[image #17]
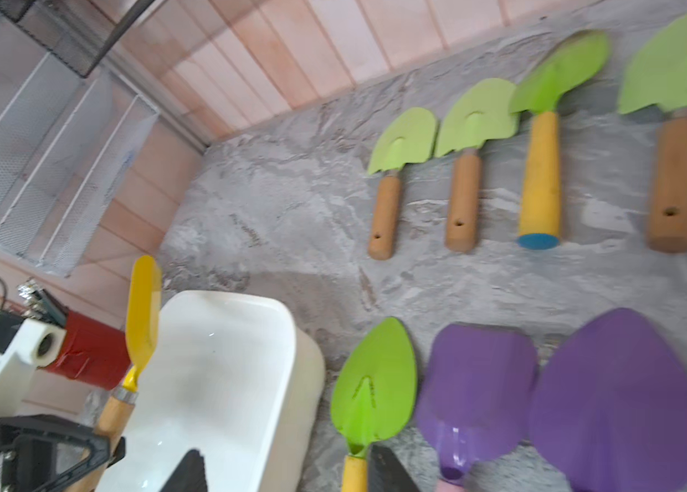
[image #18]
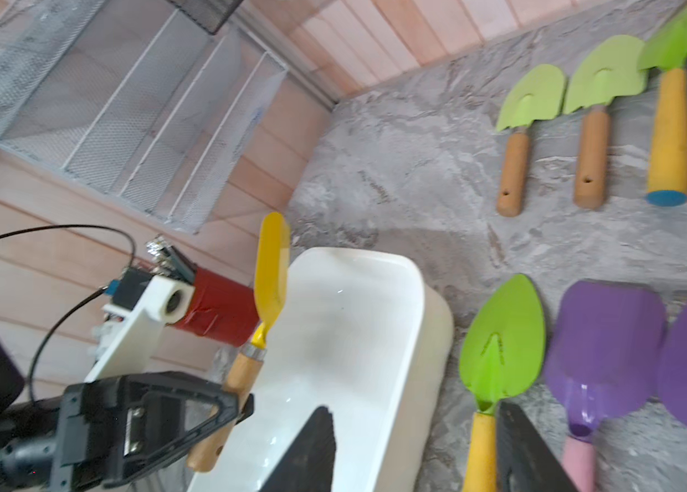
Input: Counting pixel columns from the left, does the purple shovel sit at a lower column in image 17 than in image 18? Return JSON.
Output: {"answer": "yes"}
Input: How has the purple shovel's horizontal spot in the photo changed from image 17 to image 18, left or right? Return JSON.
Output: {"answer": "right"}
